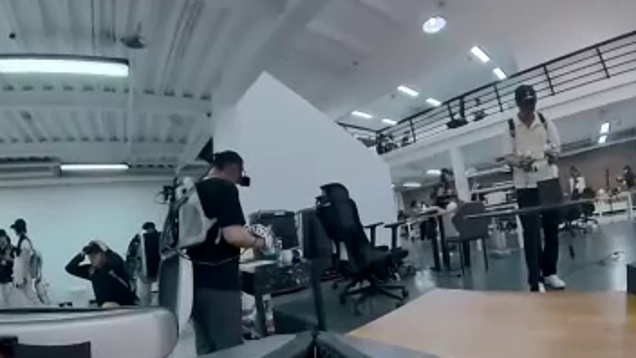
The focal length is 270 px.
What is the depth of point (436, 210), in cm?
321.2
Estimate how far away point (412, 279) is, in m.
3.095
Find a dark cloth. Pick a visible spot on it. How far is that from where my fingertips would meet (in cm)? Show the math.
Where the fingertips would meet: at (300, 332), depth ≈ 10.7 cm
Dark cloth: at (215, 259), depth ≈ 142.1 cm
Ahead = object depth − fingertip depth = 142.1 − 10.7 = 131.4 cm
Right of the fingertips ≈ -54.5 cm
Down from the fingertips ≈ 25.0 cm
Straight-line distance = √(ahead² + right² + down²) = √(131.4² + (-54.5)² + 25.0²) = 144.4 cm
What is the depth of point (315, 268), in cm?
188.7
